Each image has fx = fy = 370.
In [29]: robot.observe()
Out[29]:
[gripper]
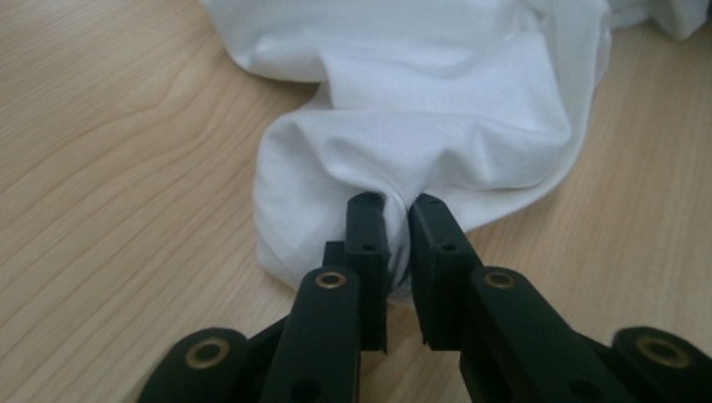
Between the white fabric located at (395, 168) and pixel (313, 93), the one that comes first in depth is the white fabric located at (395, 168).
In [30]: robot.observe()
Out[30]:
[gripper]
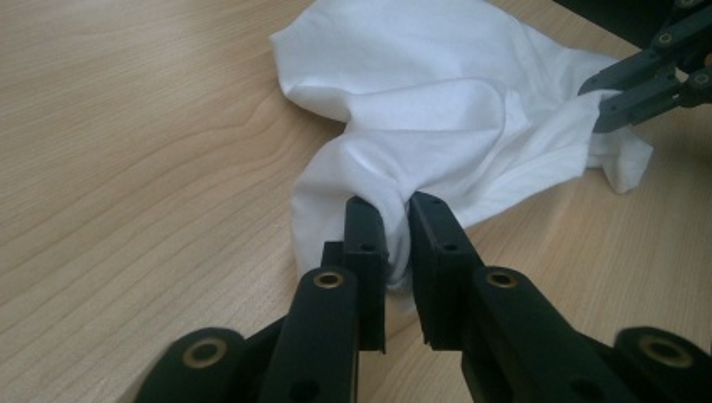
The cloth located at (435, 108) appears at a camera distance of 14.9 cm.
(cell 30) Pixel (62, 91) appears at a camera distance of 18.1 cm.
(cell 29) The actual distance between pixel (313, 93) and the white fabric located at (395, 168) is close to 7.5 cm.
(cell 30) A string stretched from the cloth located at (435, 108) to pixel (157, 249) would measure 12.7 cm.
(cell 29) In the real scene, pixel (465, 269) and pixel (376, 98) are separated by 6.4 cm, point to point.
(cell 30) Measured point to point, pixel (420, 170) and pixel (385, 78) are 8.0 cm apart.
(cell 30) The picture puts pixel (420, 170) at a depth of 11.3 cm.
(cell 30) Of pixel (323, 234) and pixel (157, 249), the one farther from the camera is pixel (157, 249).
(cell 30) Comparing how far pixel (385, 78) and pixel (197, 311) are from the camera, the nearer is pixel (197, 311).
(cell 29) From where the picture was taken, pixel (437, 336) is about 7.9 cm away.
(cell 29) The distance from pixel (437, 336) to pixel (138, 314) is 8.7 cm.
